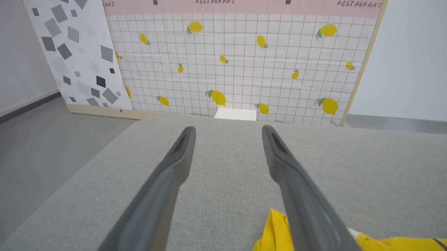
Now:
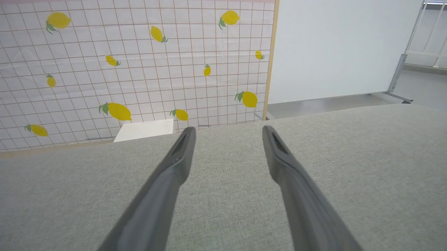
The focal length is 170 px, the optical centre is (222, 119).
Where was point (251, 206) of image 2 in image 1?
[333, 169]
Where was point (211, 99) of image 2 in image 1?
[292, 100]
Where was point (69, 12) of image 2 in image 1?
[203, 21]
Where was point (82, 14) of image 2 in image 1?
[211, 23]
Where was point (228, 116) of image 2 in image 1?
[305, 117]
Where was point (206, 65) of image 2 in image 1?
[295, 69]
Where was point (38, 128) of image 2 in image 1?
[164, 100]
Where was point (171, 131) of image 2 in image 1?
[254, 120]
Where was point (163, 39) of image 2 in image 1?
[265, 46]
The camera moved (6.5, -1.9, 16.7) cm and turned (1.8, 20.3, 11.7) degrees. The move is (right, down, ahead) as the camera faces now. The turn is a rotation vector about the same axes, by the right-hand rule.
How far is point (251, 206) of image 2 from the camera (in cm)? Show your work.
In image 1: (333, 169)
Lens distortion: small
With the camera's turn undone = (333, 169) rotated by (-1.8, -20.3, -11.7) degrees = (268, 152)
Shift in y = 152 - 206 = -54 px
Pixels from centre = 152 - 119 = 33 px
Depth = (focal length * move down - pixels from centre * move ahead) / shift = (170 * (-1.9) - 33 * 16.7) / (-54) = (-323 - 551.1) / (-54) = -874.1 / (-54) = 16.2 cm
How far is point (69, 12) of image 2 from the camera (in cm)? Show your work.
In image 1: (203, 21)
Lens distortion: too large to triangulate
Depth by eye ≈ 51.7 cm
